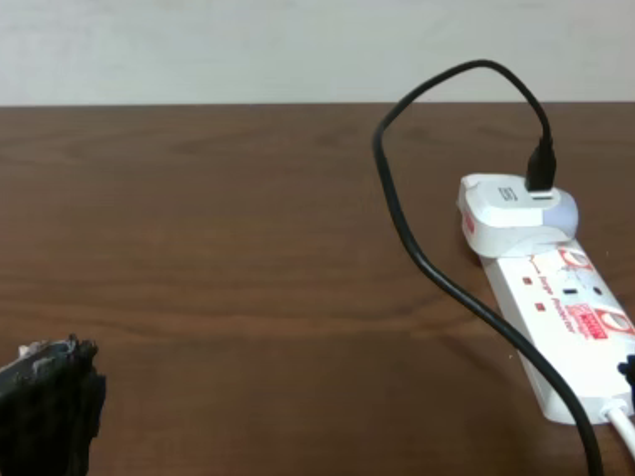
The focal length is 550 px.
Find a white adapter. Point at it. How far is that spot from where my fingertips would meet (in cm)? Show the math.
Where the fingertips would meet: pixel (350, 388), depth ≈ 9.5 cm
White adapter: pixel (560, 307), depth ≈ 30.1 cm
Ahead = object depth - fingertip depth = 30.1 - 9.5 = 20.6 cm
Right of the fingertips ≈ 11.6 cm
Down from the fingertips ≈ 3.1 cm
Distance = √(ahead² + right² + down²) = √(20.6² + 11.6² + 3.1²) = 23.8 cm
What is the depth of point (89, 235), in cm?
40.5
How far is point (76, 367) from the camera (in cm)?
8.9
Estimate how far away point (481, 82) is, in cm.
61.7
